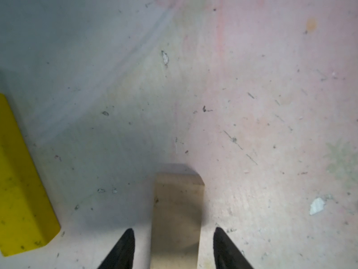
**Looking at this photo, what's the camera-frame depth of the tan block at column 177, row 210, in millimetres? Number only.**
84

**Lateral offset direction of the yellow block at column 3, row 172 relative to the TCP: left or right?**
left

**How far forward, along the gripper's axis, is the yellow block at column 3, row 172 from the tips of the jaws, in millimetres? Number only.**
6

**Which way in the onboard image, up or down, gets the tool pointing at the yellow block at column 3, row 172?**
up

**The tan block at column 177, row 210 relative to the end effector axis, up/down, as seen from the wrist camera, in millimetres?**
19 up

